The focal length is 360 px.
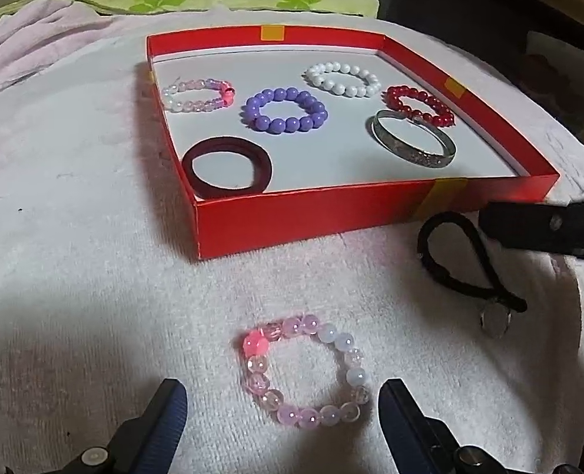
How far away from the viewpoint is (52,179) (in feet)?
0.623

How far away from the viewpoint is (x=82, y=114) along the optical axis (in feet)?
0.791

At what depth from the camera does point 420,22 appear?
976 mm

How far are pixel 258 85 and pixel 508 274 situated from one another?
0.222 meters

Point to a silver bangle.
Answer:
[412,142]

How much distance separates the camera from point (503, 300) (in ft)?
0.539

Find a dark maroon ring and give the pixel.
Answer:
[229, 166]

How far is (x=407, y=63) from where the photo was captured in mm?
354

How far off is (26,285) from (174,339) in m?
0.083

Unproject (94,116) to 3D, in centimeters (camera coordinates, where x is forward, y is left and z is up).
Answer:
(24.1, 15.0, 10.0)

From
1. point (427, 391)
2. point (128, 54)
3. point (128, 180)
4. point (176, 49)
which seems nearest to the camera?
point (427, 391)

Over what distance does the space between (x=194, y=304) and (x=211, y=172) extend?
0.073m

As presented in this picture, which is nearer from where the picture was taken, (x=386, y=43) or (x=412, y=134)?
(x=412, y=134)

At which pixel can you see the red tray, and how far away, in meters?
[339,217], 0.165 meters

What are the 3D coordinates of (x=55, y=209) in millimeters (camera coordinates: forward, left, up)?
(173, 132, 20)

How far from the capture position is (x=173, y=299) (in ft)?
0.470

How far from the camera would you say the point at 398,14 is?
3.252ft

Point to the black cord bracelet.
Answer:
(463, 265)

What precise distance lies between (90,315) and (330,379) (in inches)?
4.02

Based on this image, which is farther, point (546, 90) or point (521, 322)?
point (546, 90)

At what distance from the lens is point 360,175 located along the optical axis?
0.671 ft

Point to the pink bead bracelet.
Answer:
(302, 370)
